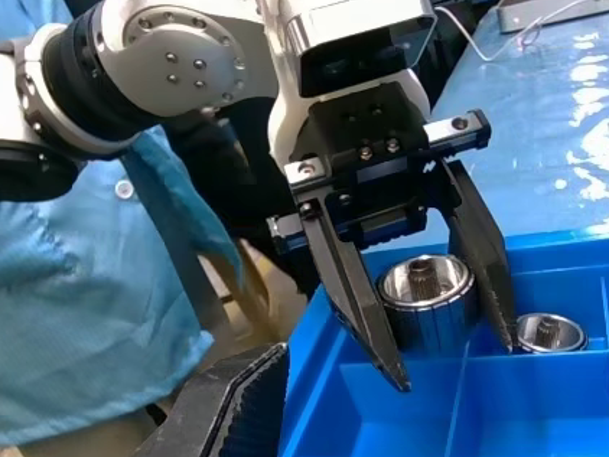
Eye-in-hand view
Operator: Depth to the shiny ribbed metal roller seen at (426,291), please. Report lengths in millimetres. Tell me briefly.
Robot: Looks like 198 millimeters.
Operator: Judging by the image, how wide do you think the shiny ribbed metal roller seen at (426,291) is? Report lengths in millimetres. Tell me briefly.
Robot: Approximately 29 millimeters.
